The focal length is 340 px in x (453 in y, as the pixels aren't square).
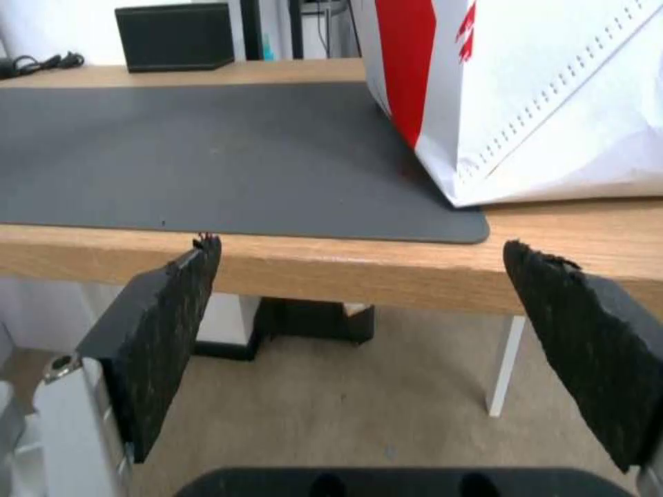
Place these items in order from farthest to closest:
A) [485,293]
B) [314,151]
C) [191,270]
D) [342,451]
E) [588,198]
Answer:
[342,451] → [314,151] → [588,198] → [485,293] → [191,270]

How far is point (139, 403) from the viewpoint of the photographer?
0.252 feet

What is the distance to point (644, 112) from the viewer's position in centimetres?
19.2

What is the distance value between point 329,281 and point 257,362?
108.2cm

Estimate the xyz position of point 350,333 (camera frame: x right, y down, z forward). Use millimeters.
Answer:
(64, 244, 1251)

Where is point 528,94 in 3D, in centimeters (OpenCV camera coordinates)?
(11.4, -6.7, 19.4)

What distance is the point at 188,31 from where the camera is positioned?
2.277 ft

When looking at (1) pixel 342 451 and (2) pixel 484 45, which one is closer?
(2) pixel 484 45

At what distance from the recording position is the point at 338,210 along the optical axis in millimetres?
232

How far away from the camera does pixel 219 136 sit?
37.0 centimetres

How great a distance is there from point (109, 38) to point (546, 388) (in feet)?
4.949

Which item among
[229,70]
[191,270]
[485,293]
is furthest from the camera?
[229,70]

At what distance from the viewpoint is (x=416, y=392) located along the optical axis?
1.096 m

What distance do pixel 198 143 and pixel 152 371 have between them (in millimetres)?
308

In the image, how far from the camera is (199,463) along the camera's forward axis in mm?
970

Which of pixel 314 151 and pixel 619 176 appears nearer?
pixel 619 176

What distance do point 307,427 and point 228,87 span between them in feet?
2.572

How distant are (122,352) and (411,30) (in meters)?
0.214

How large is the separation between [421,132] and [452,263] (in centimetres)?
8.1

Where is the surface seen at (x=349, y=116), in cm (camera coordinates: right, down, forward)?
(1.9, -11.6, 39.8)

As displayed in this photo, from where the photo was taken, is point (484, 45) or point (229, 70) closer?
point (484, 45)

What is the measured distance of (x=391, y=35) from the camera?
0.241 metres

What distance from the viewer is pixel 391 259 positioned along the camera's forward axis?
0.621 ft
